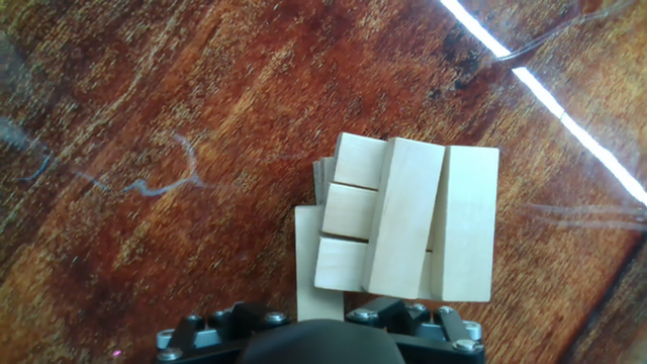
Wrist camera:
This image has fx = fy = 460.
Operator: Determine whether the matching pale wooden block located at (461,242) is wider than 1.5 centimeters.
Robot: Yes.
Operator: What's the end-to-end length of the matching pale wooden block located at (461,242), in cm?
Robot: 7.4
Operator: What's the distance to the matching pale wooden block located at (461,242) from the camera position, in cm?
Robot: 22.2
